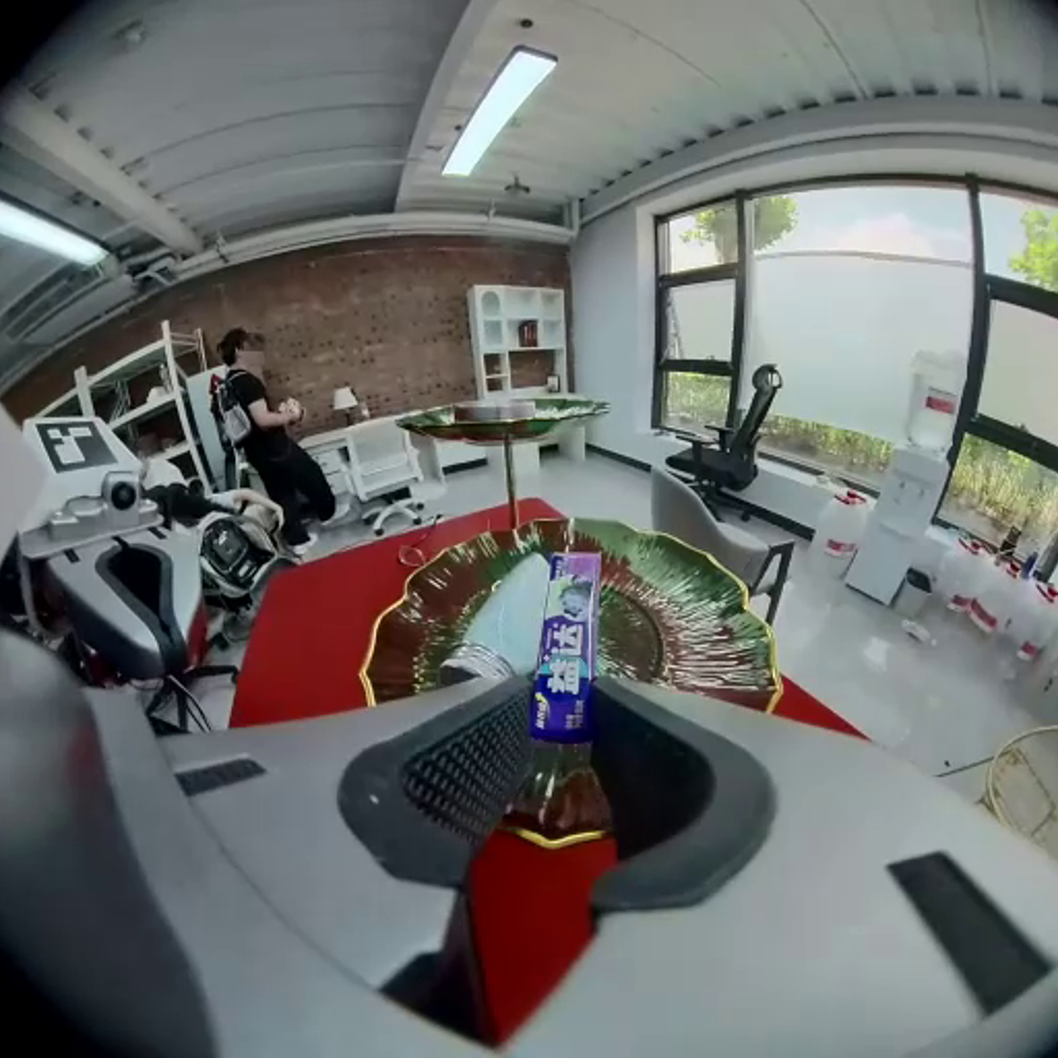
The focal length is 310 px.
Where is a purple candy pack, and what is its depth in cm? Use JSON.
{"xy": [561, 695], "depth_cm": 10.1}
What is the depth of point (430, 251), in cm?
239.8
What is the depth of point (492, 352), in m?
2.94
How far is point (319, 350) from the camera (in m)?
2.27
